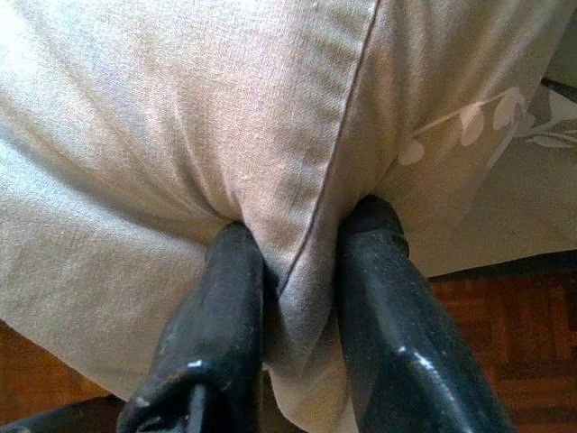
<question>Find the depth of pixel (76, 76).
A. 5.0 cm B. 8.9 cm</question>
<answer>B</answer>
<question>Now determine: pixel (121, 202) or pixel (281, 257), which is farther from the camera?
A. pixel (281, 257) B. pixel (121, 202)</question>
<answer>B</answer>
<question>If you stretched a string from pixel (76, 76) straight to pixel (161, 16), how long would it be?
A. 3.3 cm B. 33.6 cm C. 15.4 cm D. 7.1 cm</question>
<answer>A</answer>
